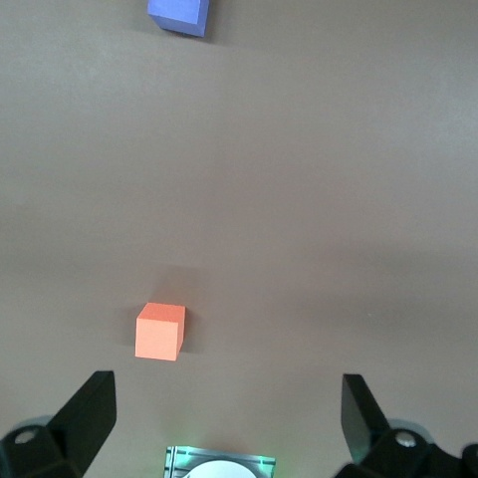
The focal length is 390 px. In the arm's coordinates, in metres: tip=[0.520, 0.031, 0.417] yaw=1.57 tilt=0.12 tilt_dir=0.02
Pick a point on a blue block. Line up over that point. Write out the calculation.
Blue block: pixel (176, 15)
Spot straight below the gripper: (246, 213)
Offset right in the image ≈ -0.076 m
Offset up in the image ≈ 0.249 m
Image right, in the arm's axes = (cos(yaw), sin(yaw)) = (cos(1.57), sin(1.57)) = (0.001, 1.000)
Image up, in the arm's axes = (-sin(yaw), cos(yaw)) = (-1.000, 0.001)
Move = offset right * image right + offset up * image up = -0.076 * (0.001, 1.000) + 0.249 * (-1.000, 0.001) = (-0.249, -0.076) m
Goal = tip + move = (0.520, 0.031) + (-0.249, -0.076) = (0.271, -0.045) m
Distance to move = sqrt((-0.249)^2 + (-0.076)^2) = 0.260 m
Lined up already (within 0.02 m)? 0.260 >= 0.02, so no
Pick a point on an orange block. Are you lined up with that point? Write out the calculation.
Orange block: pixel (160, 321)
Spot straight below the gripper: (246, 213)
Offset right in the image ≈ -0.126 m
Offset up in the image ≈ -0.148 m
Image right, in the arm's axes = (cos(yaw), sin(yaw)) = (cos(1.57), sin(1.57)) = (0.001, 1.000)
Image up, in the arm's axes = (-sin(yaw), cos(yaw)) = (-1.000, 0.001)
Move = offset right * image right + offset up * image up = -0.126 * (0.001, 1.000) + (-0.148) * (-1.000, 0.001) = (0.148, -0.126) m
Goal = tip + move = (0.520, 0.031) + (0.148, -0.126) = (0.668, -0.095) m
Distance to move = sqrt(0.148^2 + (-0.126)^2) = 0.194 m
Lined up (within 0.02 m)? 0.194 >= 0.02, so no
